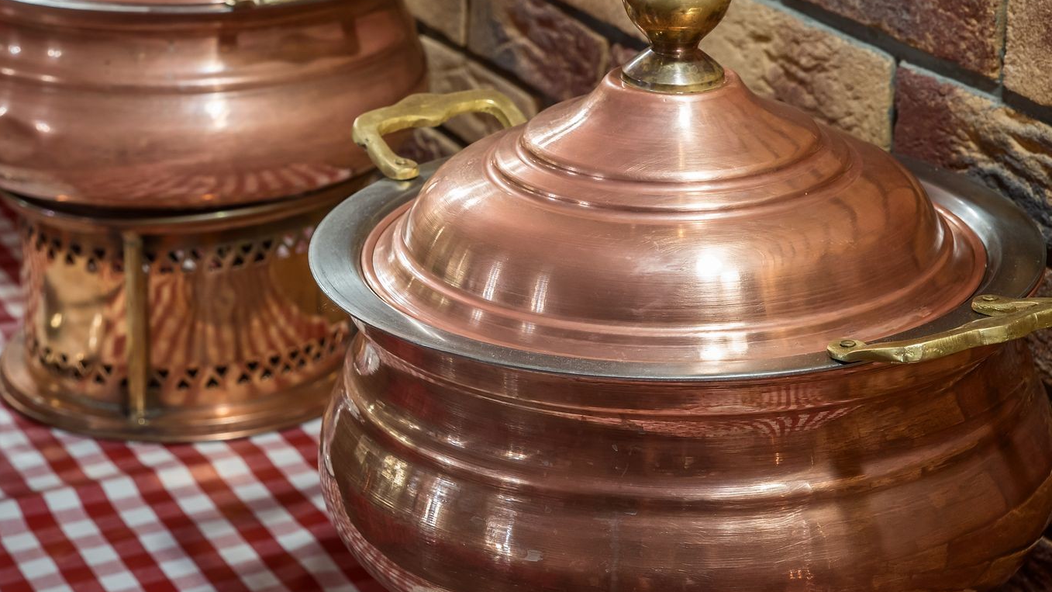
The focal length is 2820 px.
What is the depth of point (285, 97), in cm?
189.7
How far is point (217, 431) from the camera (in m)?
1.990
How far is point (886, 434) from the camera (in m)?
1.438
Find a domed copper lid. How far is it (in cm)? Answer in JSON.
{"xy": [673, 216], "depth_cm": 145.8}
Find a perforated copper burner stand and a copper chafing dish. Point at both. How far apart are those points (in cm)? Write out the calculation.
Perforated copper burner stand: pixel (173, 320), depth ≈ 197.2 cm
Copper chafing dish: pixel (171, 118), depth ≈ 187.6 cm
Offset in the image plane ≈ 14.1 cm
Depth offset = 197.2 - 187.6 = 9.6 cm
Straight-line distance = √(offset in the image plane² + depth offset²) = √(14.1² + 9.6²) = 17.1 cm
